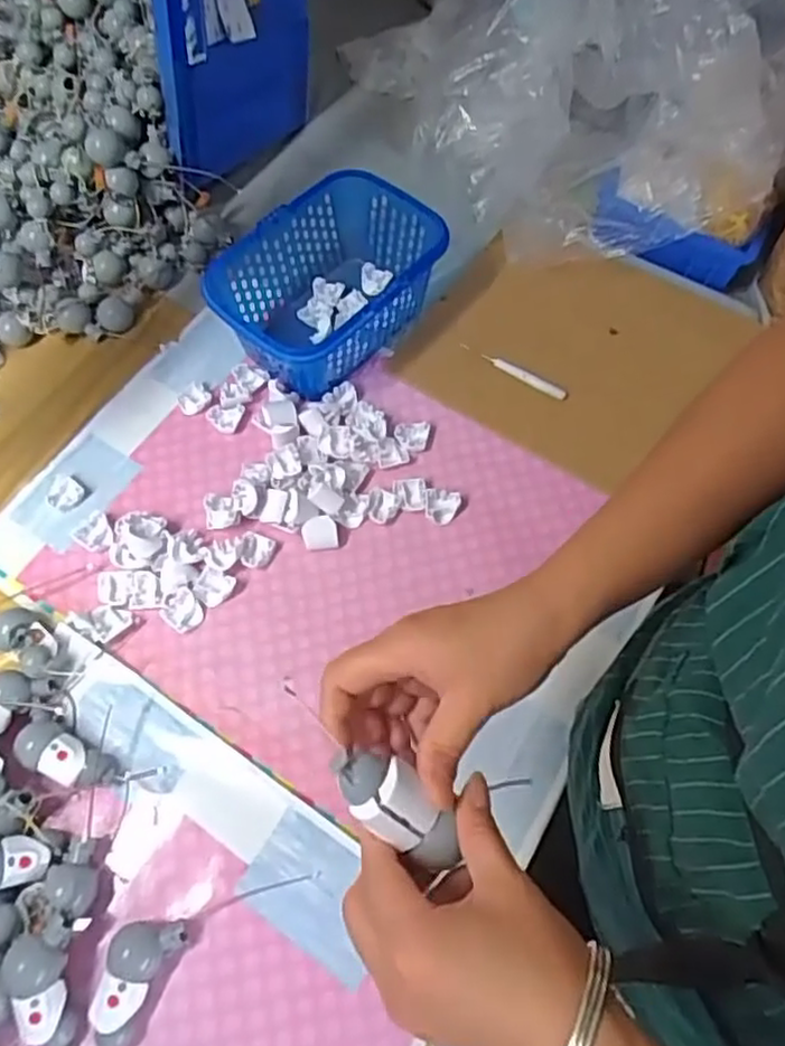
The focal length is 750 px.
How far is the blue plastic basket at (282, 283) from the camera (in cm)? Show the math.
Opposite edges: (245, 352), (423, 203)
Physical span ~ 23.5 cm
Apparent span = sqrt((423 - 245)**2 + (352 - 203)**2) = 232 px
Distance = focal length * physical span / apparent span = 750 * 23.5 / 232 = 76.0 cm
